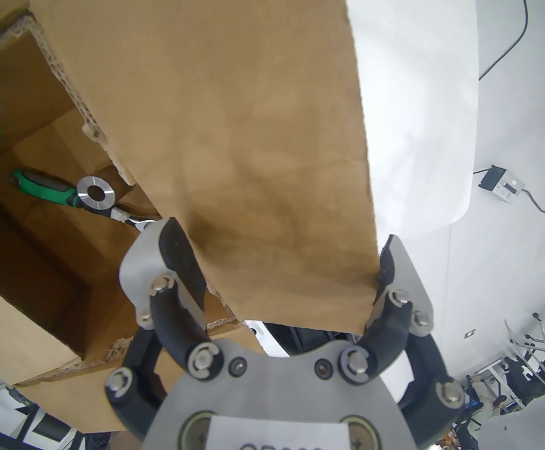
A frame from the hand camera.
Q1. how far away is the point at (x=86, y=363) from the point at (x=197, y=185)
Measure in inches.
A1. 9.6

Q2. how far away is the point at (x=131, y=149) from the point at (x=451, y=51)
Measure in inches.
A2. 15.3

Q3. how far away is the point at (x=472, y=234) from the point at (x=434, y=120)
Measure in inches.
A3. 57.6

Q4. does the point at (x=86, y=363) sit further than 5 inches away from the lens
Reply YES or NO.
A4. YES

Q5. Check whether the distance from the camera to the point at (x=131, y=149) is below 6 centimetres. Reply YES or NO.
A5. NO

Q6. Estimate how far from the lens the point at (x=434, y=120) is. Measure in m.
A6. 0.287

